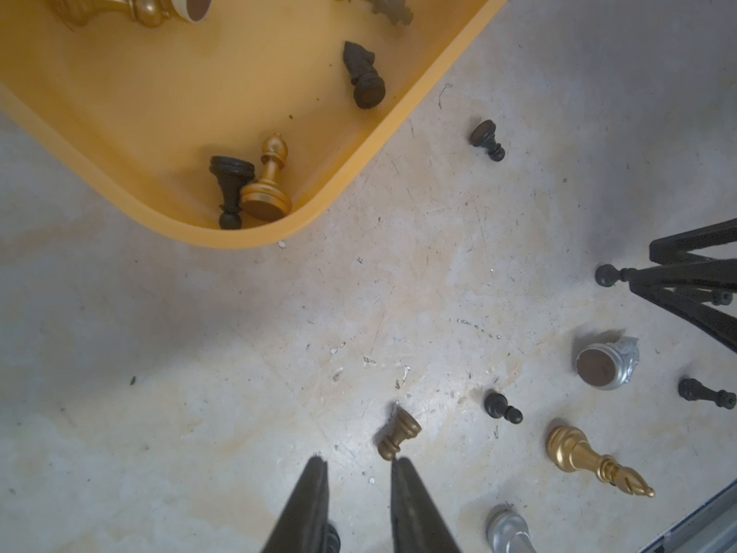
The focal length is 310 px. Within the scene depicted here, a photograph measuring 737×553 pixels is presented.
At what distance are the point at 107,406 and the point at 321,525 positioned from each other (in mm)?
133

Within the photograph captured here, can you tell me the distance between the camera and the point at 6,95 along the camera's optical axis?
0.083 meters

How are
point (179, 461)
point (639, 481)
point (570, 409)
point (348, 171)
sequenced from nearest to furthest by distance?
point (348, 171) → point (179, 461) → point (639, 481) → point (570, 409)

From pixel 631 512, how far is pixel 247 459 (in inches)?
11.58

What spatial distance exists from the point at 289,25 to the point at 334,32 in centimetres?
2.5

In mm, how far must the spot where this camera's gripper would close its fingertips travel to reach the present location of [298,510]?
27

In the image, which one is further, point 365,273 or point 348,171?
point 365,273

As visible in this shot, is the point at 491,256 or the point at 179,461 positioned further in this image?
the point at 491,256

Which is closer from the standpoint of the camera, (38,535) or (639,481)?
(38,535)

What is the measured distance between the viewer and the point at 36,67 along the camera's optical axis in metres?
0.126

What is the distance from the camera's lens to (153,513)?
14.6 centimetres

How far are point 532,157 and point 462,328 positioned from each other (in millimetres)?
118

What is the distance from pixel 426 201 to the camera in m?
0.195

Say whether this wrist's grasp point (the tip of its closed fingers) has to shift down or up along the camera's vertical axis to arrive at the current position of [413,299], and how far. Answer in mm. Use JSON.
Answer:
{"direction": "up", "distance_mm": 40}

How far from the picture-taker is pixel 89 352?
0.139 metres

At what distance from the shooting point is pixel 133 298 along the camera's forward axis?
145 mm

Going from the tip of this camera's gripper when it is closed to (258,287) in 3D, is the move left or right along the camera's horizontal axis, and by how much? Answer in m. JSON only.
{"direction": "left", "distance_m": 0.053}

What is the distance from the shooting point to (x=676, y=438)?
26.4 centimetres

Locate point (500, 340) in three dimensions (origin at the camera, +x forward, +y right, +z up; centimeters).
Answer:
(21.1, 8.6, -4.0)

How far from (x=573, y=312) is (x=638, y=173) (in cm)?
11.3

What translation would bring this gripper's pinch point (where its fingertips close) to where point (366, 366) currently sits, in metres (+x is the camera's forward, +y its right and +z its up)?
(0.089, 0.005, 0.004)

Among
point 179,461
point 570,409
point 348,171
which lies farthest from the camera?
point 570,409

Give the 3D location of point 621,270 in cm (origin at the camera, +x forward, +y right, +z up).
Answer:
(23.0, 17.5, 0.4)

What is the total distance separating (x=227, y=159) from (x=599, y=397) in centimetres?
28.7

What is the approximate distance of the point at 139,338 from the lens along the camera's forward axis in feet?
0.476

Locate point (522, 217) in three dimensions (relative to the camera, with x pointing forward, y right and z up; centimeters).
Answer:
(21.7, 10.2, 3.7)

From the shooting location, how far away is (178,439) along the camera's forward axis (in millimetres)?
150
